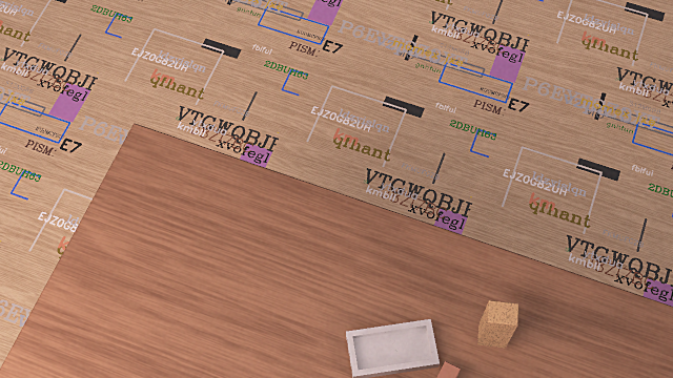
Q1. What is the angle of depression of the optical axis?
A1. 64°.

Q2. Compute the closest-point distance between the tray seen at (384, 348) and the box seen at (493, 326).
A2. 4.6 cm.

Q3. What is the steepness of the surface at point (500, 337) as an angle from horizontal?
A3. 90°.

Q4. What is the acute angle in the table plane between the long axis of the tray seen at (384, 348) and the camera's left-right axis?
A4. 9°.

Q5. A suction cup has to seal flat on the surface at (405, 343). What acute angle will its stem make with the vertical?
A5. 0°.

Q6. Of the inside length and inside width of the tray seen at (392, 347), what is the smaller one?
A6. 3.7 cm.

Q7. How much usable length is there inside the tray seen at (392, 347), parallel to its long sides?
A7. 7.9 cm.

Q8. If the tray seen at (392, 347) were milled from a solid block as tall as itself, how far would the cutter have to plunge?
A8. 0.8 cm.

